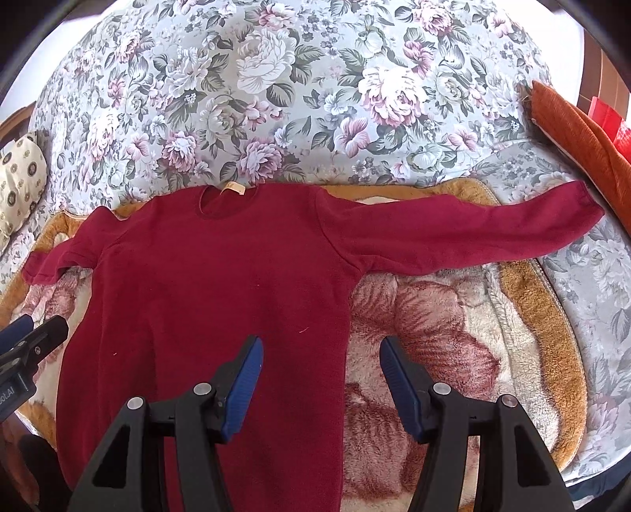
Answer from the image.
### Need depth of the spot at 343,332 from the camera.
about 19.5 centimeters

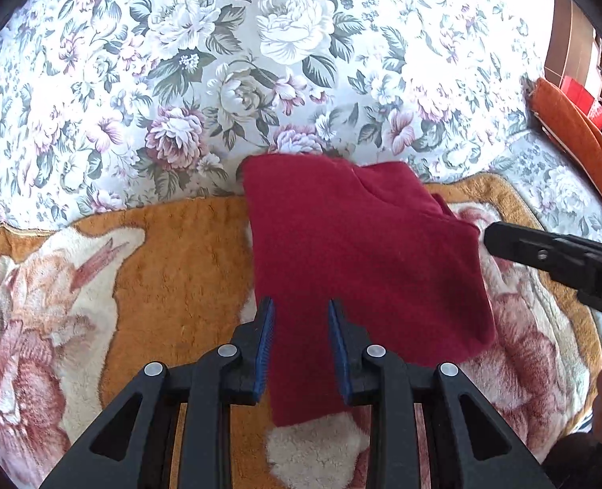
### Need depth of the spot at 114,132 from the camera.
about 22.7 centimeters

